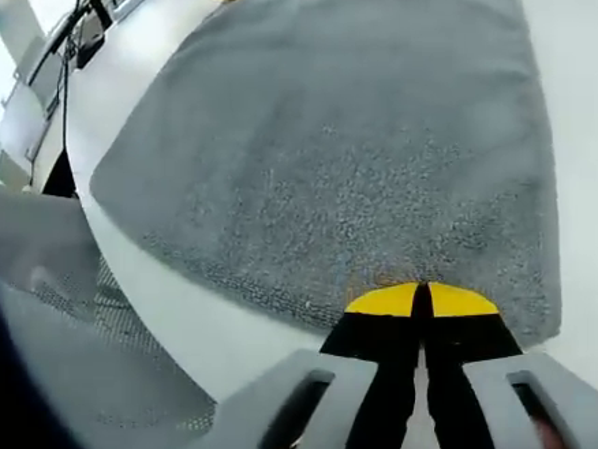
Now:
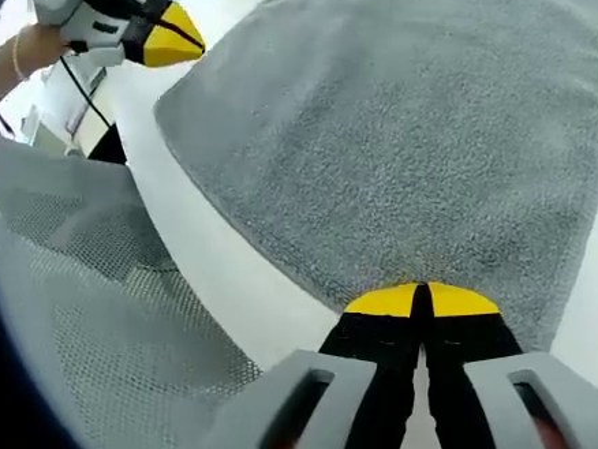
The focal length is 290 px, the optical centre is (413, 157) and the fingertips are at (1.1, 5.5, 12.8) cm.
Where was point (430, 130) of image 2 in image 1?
[381, 139]
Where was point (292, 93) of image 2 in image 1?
[233, 135]
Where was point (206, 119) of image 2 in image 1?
[149, 181]
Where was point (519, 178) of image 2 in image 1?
[479, 161]
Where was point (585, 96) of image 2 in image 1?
[515, 75]
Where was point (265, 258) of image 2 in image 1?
[254, 311]
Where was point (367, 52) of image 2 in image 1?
[301, 77]
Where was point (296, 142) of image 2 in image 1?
[250, 183]
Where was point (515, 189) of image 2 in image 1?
[478, 172]
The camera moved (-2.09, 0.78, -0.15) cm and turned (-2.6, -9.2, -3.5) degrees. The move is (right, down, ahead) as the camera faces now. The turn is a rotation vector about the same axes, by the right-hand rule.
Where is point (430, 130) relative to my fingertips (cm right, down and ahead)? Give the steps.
Same point in image 1: (381, 139)
Lens distortion: small
Corrected for the turn = (381, 139) rotated by (2.6, 9.2, 3.5) degrees = (429, 125)
Shift in y = 125 − 130 = -5 px, too small to triangulate
Depth ≈ 15.8 cm
Right of the camera = (x − centre x) × depth / focal length = (430 − 413) × 15.8 / 290 = 0.9 cm
Down from the camera = (y − centre y) × depth / focal length = (130 − 157) × 15.8 / 290 = -1.5 cm
Offset = (right, down, depth) − fingertips = (0.9, -1.5, 15.8) − (1.1, 5.5, 12.8) = (-0.2, -7.0, 3.0) cm
Between the fingers? no
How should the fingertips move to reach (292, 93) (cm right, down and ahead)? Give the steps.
Same point in image 1: (233, 135)
Lens distortion: too large to triangulate
Depth ≈ 18.5 cm
Right of the camera ≈ -8.3 cm
Down from the camera ≈ -4.5 cm
Offset = (right, down, depth) − fingertips = (-8.3, -4.5, 18.5) − (1.1, 5.5, 12.8) = (-9.4, -10.0, 5.7) cm
Between the fingers? no
